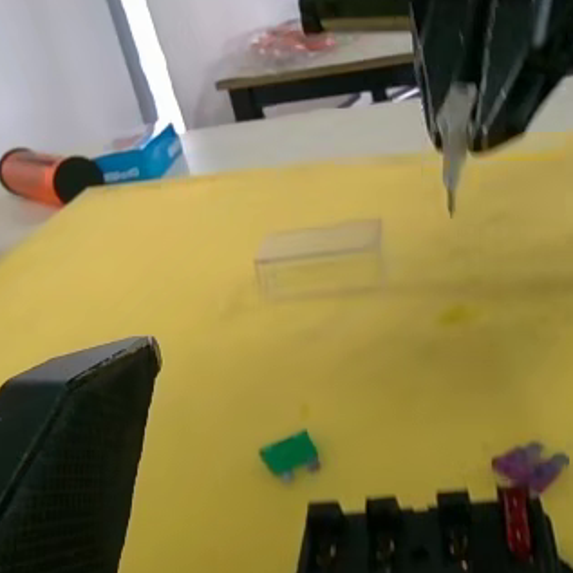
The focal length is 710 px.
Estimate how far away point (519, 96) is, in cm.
14.2
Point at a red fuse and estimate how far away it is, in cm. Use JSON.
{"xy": [512, 499], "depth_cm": 16.8}
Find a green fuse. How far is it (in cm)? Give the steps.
Location: (291, 454)
Endpoints: (269, 467), (314, 448)
Size in the image = sqrt((314 - 269)^2 + (467 - 448)^2) = 49 px
Physical size ≈ 1.7 cm
Depth = focal length * physical size / size in the image = 710 * 1.7 / 49 = 24.6 cm
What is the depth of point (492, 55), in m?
0.140
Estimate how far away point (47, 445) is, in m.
0.068
